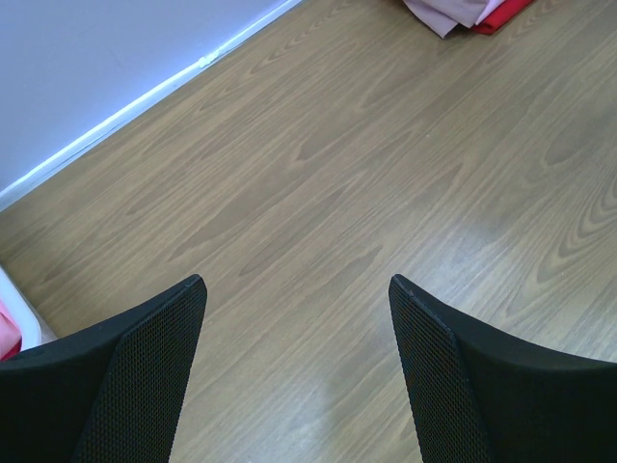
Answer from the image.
Please report the distance between the lens and the point at (202, 428). In millimetres, please.

337 millimeters.

Guess how far the point at (284, 103) is from the lens. In millimetres, please.

504 millimeters.

What's the z-distance of the point at (349, 330) from the camera? In millimetres, please.

357 millimeters.

Does the point at (192, 192) or the point at (183, 71) sit farther from the camera?

The point at (183, 71).

